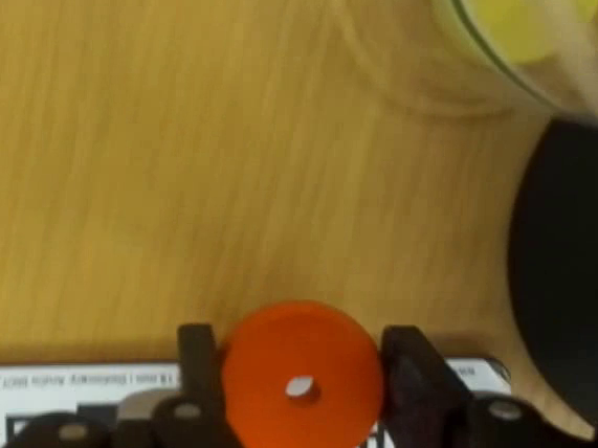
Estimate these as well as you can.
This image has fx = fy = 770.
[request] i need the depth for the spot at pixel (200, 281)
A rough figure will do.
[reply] 19 centimetres
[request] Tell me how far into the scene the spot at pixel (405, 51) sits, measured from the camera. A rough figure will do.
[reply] 19 centimetres
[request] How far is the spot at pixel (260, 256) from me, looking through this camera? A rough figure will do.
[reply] 19 centimetres
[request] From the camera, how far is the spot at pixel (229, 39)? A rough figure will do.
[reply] 18 centimetres
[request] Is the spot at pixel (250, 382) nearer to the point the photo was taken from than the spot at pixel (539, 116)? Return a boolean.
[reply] True
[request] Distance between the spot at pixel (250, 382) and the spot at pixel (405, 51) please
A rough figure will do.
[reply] 9 centimetres
